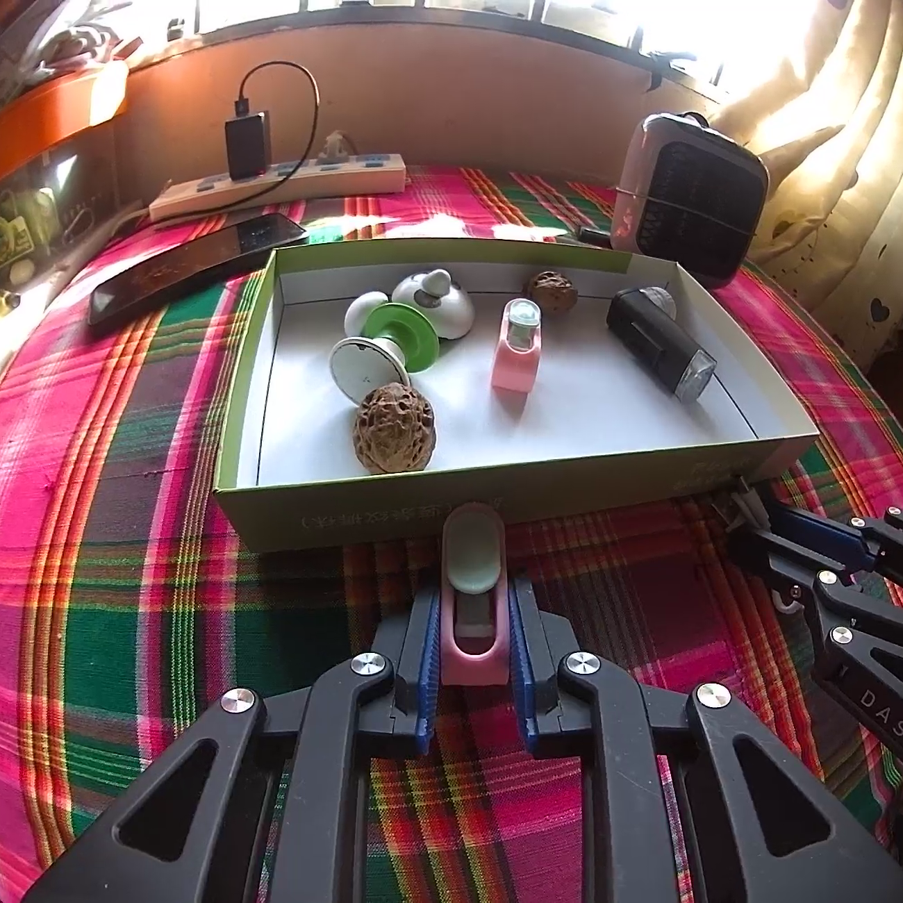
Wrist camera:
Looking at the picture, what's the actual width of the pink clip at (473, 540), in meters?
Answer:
0.017 meters.
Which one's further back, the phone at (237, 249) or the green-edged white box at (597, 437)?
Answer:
The phone.
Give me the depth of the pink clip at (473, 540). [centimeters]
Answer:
11.3 centimeters.
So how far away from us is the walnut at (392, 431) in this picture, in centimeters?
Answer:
12.6 centimeters.
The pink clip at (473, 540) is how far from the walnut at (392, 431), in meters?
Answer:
0.041 meters.
